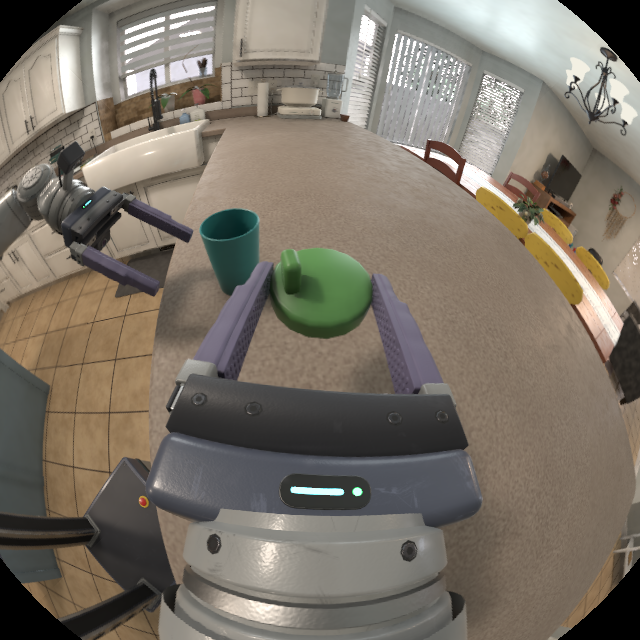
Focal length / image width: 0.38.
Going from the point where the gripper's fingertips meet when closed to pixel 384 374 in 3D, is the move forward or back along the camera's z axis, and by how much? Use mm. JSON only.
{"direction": "forward", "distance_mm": 79}

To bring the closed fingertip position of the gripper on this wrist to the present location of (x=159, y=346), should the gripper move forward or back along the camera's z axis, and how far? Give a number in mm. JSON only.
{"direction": "forward", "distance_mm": 68}

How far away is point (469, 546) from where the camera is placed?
13.1 cm

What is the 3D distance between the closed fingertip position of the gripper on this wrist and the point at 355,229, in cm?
27.3

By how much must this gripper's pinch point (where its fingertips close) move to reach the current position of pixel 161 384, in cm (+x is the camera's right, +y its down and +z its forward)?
(-16.9, 9.7, 4.3)

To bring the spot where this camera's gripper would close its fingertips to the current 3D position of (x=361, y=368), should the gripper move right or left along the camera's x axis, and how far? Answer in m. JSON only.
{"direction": "right", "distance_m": 0.042}

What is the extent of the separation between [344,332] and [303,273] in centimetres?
4.5

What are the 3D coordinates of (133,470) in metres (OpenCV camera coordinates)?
(-0.716, 0.578, 0.594)

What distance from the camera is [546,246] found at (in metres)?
0.711

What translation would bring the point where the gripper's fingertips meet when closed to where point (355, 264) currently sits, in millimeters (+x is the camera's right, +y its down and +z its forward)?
(23, -10, -1)

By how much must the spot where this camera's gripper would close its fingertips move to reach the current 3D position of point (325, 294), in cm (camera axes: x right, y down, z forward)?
(0.2, 1.4, -2.2)

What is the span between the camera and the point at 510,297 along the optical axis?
1.152 ft

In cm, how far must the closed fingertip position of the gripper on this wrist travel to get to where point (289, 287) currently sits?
3.5

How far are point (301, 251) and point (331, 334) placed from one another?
65 millimetres

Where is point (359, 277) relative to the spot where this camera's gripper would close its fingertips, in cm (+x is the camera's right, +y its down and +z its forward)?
(2.5, 0.1, -0.9)

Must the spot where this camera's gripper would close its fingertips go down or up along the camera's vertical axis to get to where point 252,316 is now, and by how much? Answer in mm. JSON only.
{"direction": "down", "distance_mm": 28}

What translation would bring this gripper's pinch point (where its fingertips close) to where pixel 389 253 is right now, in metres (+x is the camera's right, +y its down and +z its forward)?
(0.111, -0.078, 0.202)

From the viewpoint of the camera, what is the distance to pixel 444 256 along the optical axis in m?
0.388

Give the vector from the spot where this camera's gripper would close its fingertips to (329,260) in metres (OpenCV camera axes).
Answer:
(0.005, -0.011, -0.005)

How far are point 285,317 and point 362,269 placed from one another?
0.209 feet
